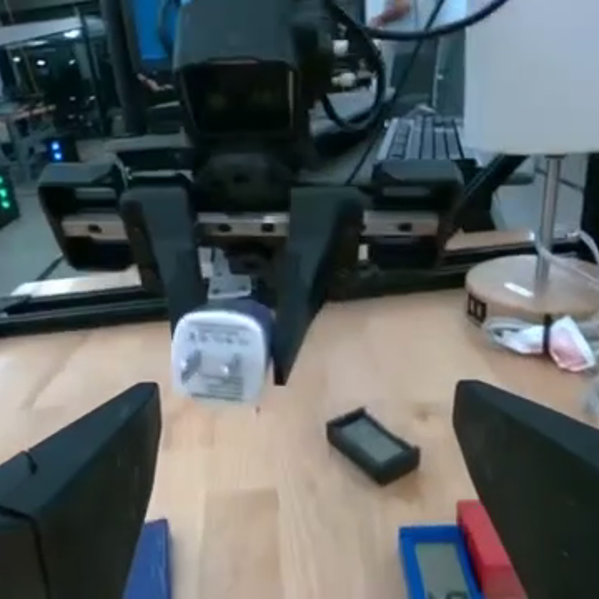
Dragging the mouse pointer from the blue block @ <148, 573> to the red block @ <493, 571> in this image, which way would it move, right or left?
right

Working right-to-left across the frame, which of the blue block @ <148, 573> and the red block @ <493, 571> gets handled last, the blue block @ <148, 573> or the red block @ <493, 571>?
the blue block

